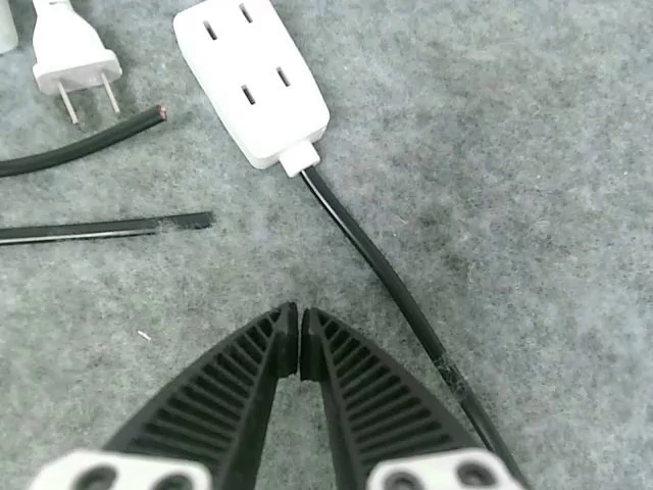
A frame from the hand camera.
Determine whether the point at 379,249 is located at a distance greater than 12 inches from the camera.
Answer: no
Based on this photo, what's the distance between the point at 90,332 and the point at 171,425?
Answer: 2.7 inches
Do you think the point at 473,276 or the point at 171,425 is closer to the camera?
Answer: the point at 171,425
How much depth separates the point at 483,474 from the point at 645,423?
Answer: 2.9 inches
